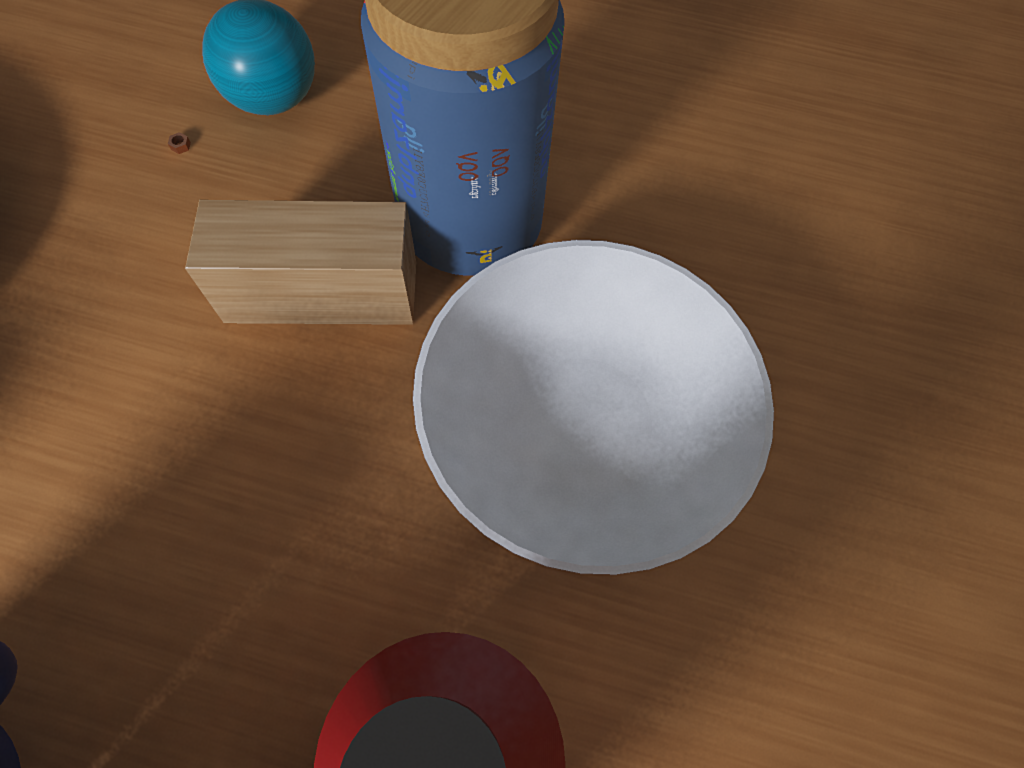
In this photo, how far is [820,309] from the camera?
36.4 centimetres

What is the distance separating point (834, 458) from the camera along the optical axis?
0.332 metres

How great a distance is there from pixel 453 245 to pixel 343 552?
0.148 metres

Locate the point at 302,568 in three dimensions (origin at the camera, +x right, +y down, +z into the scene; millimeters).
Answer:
(-89, 79, 305)

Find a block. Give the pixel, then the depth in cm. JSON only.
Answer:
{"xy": [304, 261], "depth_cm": 30.8}

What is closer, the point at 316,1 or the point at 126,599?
the point at 126,599

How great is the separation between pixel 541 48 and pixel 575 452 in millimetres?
167

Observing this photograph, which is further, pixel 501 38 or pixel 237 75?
pixel 237 75

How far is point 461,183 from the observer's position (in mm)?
294

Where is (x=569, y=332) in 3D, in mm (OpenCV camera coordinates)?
(28, -25, 346)

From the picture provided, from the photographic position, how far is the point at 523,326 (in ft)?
1.116

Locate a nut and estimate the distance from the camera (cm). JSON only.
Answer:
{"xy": [178, 139], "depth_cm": 39.2}

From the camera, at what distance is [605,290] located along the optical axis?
0.340 m

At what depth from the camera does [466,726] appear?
0.128 meters

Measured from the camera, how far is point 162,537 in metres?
0.308

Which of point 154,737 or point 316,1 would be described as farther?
point 316,1

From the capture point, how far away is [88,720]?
0.916 ft

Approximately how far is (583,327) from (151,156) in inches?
10.02

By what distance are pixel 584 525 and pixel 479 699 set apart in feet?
0.508
